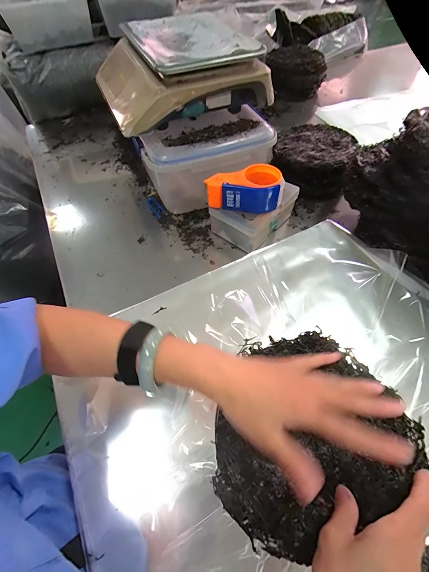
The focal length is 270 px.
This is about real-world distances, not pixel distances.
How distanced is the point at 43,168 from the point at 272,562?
1.065 metres

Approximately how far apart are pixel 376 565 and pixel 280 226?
0.579 metres

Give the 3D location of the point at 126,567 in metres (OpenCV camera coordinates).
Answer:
(-0.112, 0.355, 0.345)

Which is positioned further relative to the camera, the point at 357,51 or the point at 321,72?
the point at 357,51

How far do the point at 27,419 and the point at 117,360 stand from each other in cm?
46.9

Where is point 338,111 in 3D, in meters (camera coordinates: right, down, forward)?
(0.492, -0.690, 1.081)

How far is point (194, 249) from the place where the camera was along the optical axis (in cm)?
62.2

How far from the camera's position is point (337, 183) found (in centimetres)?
67.3

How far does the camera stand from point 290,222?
671 mm

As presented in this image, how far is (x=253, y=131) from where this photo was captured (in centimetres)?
60.6

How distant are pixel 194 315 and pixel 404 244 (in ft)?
1.422

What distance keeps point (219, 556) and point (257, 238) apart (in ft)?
1.892

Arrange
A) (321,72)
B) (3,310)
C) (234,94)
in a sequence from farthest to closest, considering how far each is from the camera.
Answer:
(321,72) > (234,94) > (3,310)

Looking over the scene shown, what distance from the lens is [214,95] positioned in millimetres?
583

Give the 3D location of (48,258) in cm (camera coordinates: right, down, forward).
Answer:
(-58.1, -9.6, 95.3)

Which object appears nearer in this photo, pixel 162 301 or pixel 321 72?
pixel 162 301

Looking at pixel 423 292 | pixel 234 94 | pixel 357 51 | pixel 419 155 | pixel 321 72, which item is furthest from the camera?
pixel 357 51

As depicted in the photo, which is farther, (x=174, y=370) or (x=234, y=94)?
(x=234, y=94)

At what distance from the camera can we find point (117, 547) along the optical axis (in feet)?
1.154

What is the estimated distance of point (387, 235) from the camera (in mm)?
560

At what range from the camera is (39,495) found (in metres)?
0.366

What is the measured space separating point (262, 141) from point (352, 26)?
4.310ft

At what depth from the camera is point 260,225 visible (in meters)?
0.566
